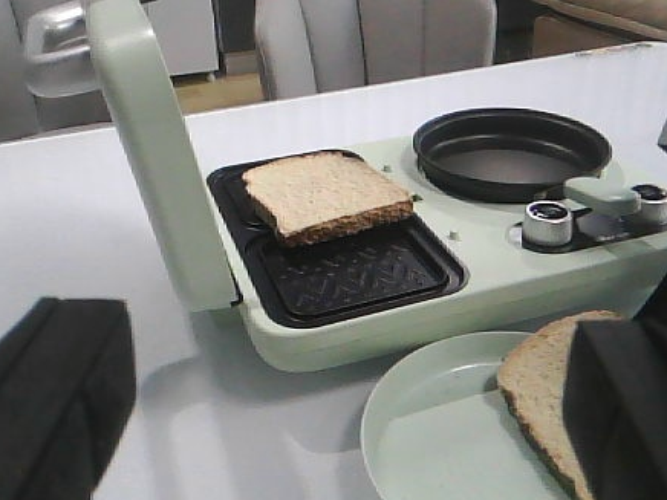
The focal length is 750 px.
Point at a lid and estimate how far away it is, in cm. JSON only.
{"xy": [126, 54], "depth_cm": 35.3}
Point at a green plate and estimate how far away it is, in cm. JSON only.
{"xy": [455, 471], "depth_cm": 41.4}
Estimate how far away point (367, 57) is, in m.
1.500
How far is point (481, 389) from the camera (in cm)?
47.2
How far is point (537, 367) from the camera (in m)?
0.460
